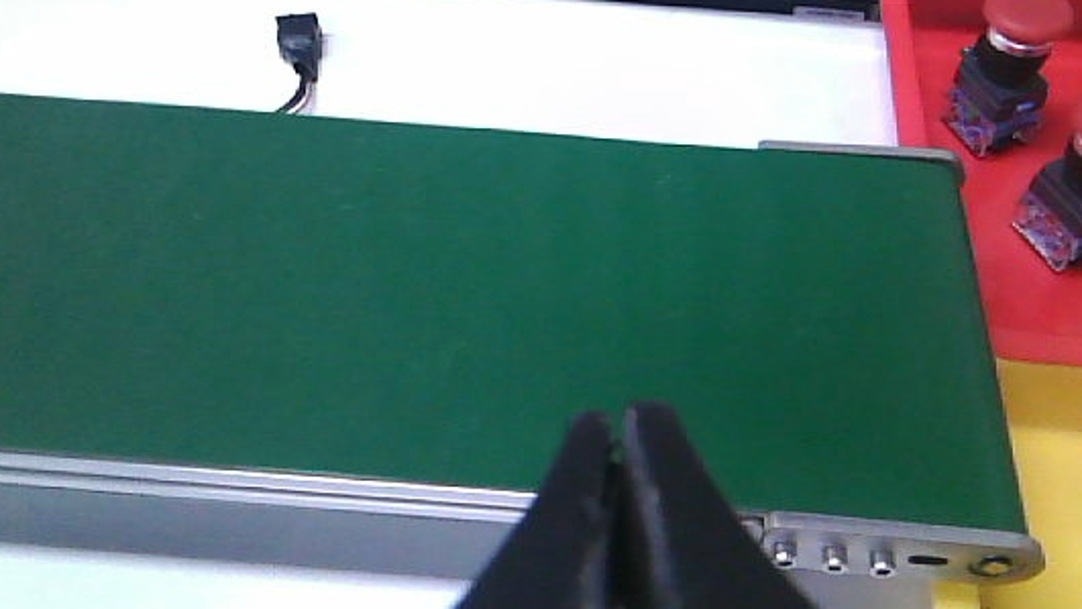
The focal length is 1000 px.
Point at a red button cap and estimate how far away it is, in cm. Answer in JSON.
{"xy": [1032, 13], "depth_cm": 43.2}
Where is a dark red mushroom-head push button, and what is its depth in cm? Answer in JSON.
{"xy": [999, 88], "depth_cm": 45.5}
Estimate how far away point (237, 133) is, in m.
0.39
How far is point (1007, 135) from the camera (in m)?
0.47
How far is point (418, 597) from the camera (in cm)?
34.3
